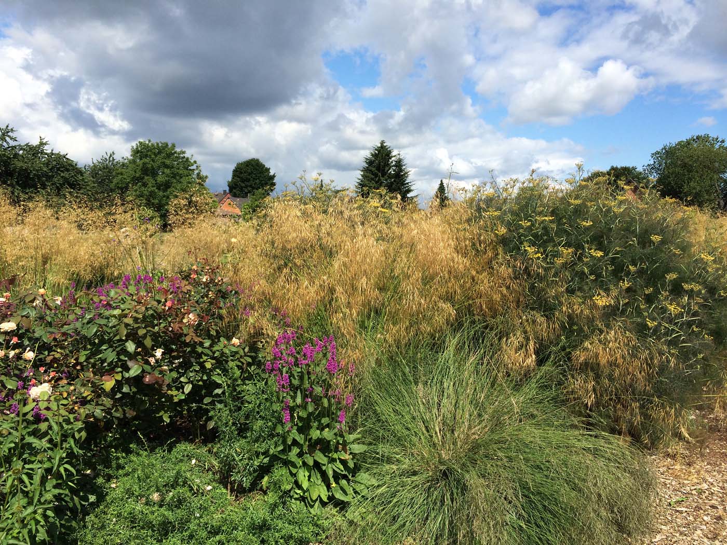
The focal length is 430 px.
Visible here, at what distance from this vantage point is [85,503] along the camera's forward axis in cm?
226

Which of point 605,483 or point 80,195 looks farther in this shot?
point 80,195

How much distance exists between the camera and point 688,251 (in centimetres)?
414

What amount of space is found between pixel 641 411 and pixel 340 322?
2549 millimetres

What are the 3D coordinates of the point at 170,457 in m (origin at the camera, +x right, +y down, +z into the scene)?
(-1.21, 1.15, 2.67)

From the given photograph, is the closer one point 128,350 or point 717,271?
point 128,350

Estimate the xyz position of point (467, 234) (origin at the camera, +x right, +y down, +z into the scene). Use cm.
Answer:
(102, -37, 421)

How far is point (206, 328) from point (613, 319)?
3.20 m

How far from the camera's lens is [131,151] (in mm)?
46656

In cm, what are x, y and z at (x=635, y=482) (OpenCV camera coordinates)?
(175, 135, 275)

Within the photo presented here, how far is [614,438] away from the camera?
3166 millimetres

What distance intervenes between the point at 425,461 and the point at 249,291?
1.87 metres

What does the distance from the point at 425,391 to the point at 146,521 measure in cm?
186

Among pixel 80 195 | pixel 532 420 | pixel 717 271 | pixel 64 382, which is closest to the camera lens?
pixel 64 382

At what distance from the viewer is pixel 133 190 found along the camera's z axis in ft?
124

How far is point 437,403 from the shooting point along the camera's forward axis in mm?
3094

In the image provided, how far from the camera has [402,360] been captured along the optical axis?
333 centimetres

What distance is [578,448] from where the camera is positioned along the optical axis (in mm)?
2812

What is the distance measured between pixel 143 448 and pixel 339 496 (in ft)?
4.57

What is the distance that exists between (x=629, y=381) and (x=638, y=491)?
0.91m

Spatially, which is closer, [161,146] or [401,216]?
[401,216]

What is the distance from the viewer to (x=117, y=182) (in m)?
41.7

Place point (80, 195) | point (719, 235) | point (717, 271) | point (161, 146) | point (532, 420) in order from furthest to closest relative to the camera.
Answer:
point (161, 146) → point (80, 195) → point (719, 235) → point (717, 271) → point (532, 420)
